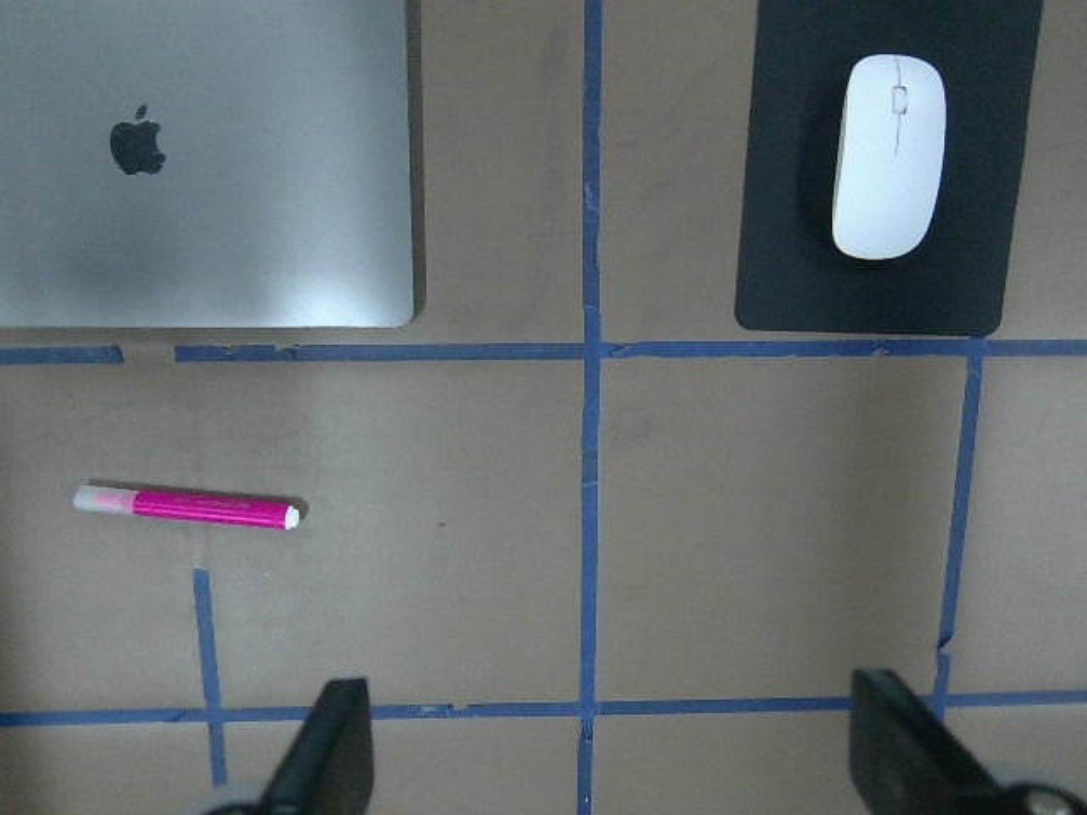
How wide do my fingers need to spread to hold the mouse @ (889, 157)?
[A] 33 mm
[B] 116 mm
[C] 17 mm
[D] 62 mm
D

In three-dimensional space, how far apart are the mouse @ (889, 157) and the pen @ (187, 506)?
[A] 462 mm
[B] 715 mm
A

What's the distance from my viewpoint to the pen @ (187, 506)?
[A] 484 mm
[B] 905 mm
A

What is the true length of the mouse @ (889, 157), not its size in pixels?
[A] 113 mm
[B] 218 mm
A

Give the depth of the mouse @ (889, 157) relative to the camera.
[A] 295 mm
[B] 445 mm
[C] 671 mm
B

